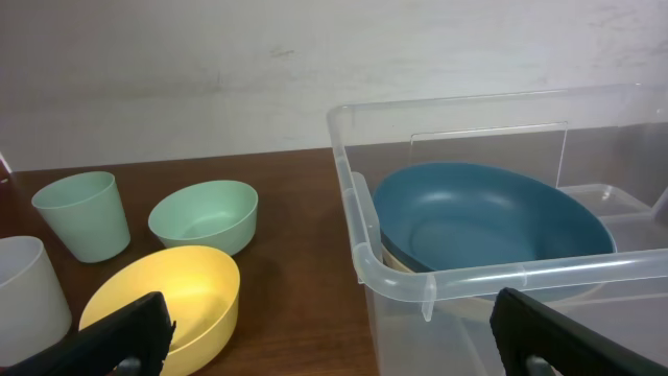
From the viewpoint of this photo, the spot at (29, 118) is 575 millimetres away.
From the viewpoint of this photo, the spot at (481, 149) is 410 millimetres away.
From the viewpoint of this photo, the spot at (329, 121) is 348 millimetres away.
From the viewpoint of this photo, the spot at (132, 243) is 404 millimetres away.
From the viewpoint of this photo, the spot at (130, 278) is 293 millimetres away.
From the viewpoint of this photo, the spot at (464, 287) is 163 millimetres away.
